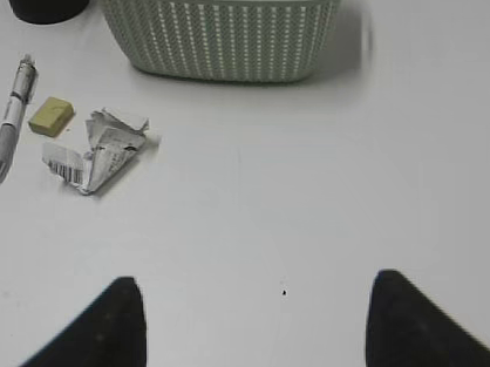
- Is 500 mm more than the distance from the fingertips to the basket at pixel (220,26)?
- yep
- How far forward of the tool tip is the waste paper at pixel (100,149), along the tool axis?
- about 312 mm
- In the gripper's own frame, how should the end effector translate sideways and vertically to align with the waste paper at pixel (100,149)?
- left by 113 mm, down by 73 mm
